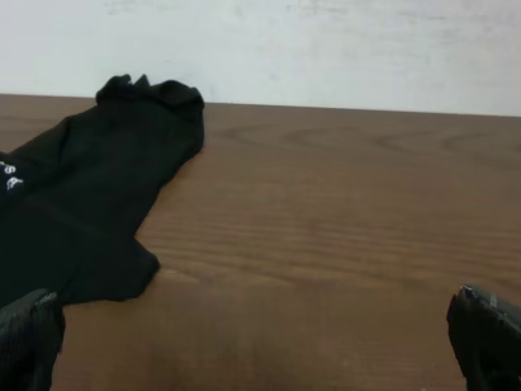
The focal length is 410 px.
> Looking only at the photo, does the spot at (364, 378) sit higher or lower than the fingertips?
Lower.
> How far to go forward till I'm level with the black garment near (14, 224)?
8.5 in.
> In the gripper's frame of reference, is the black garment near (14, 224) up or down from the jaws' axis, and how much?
4.9 in down.
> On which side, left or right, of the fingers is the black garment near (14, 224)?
Left.
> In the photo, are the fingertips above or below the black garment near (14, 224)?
Below.
